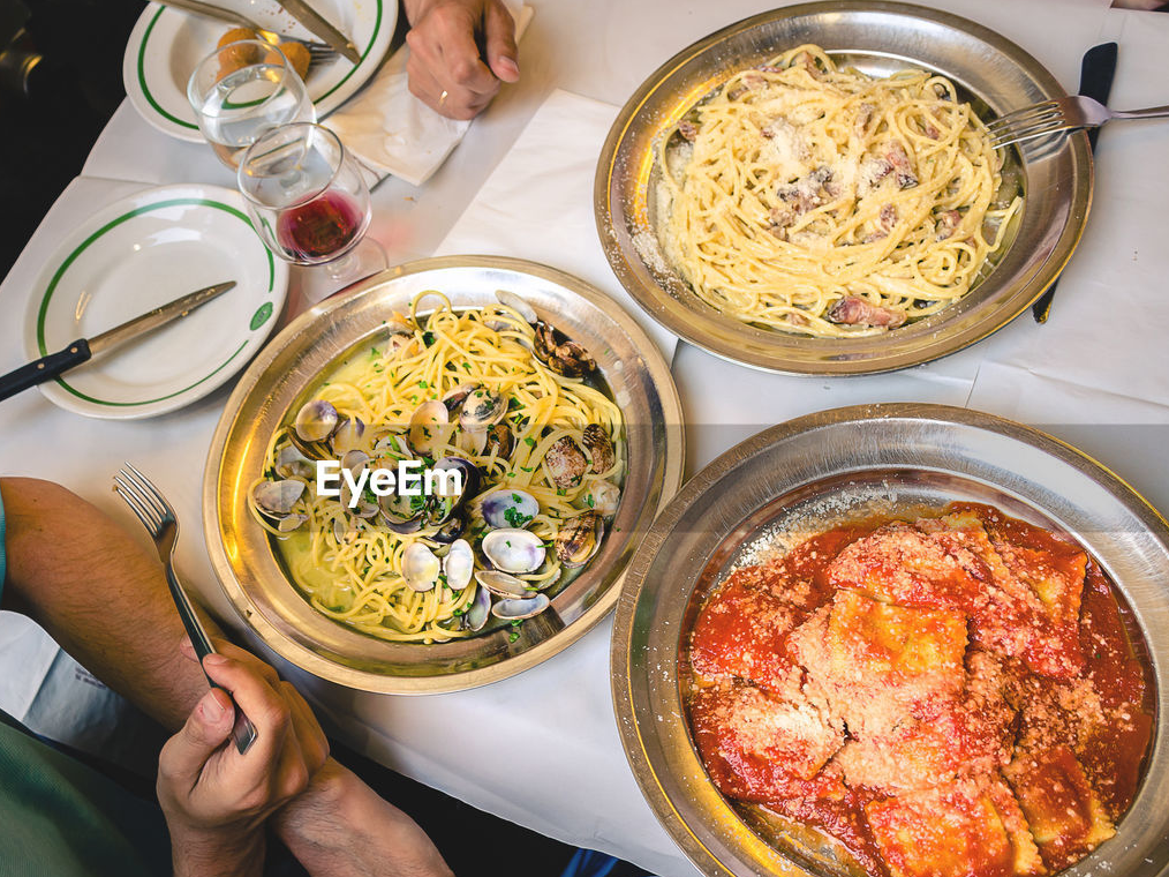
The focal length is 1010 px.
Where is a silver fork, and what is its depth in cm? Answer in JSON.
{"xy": [164, 545], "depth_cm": 56.9}
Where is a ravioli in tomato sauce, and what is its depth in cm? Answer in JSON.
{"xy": [925, 699], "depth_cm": 44.8}
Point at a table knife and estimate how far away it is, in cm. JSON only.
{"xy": [72, 355], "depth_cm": 62.9}
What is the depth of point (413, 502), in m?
0.553
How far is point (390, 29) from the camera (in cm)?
70.9
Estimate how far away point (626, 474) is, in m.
0.557
